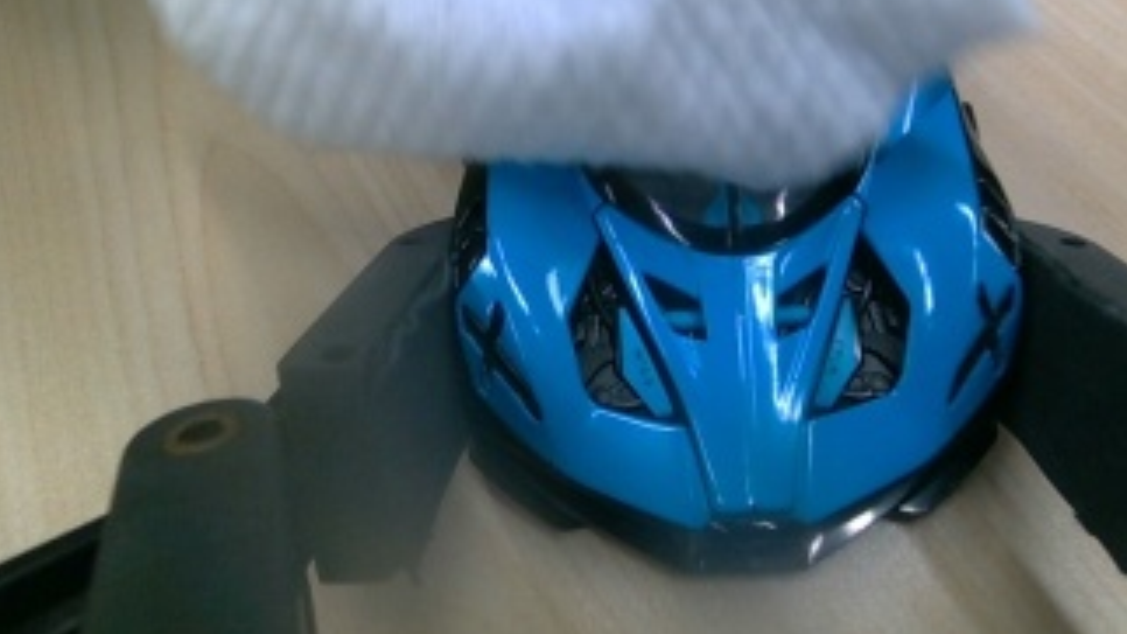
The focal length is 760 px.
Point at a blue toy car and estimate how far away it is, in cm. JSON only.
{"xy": [733, 341], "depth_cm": 7.5}
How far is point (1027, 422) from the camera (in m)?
0.08
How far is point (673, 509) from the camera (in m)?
0.07
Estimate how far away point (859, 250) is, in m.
0.08
